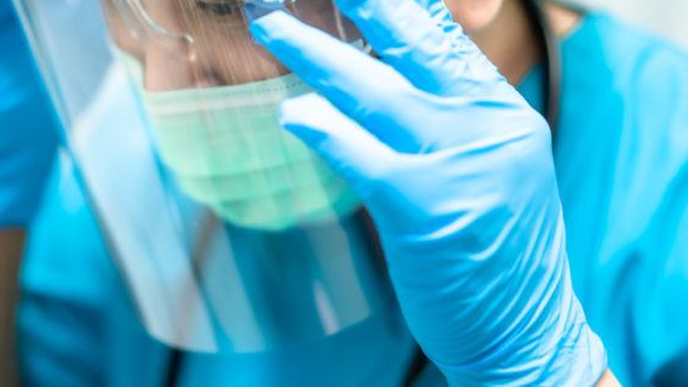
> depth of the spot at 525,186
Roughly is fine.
It's 47 cm away.
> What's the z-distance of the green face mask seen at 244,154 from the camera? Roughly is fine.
About 53 cm from the camera.
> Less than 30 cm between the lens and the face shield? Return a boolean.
False
